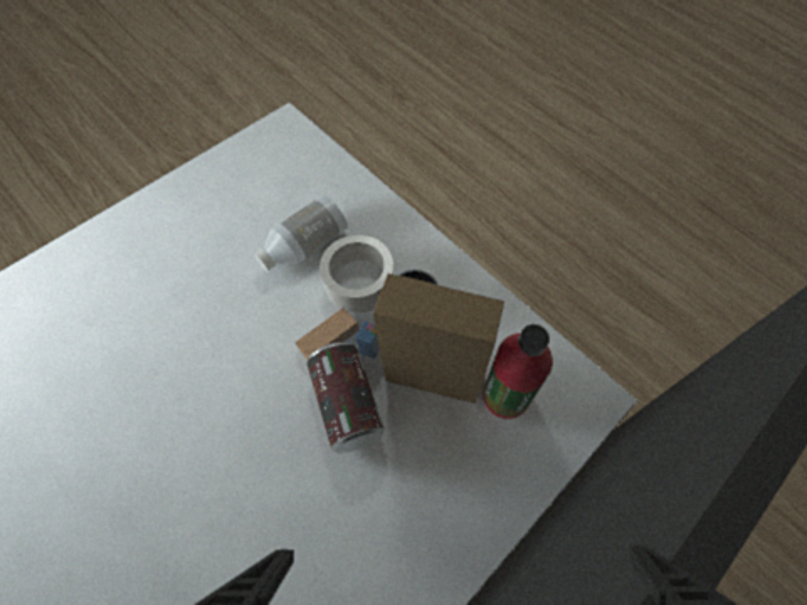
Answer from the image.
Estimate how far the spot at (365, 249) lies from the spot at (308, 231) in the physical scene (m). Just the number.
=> 0.083
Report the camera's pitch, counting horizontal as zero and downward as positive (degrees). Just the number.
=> 63
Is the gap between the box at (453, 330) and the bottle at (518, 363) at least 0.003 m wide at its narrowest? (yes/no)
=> yes
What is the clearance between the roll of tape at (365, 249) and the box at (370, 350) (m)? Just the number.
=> 0.039
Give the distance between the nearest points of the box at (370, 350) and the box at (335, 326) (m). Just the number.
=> 0.017
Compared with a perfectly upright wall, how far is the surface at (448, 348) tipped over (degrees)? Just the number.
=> 0
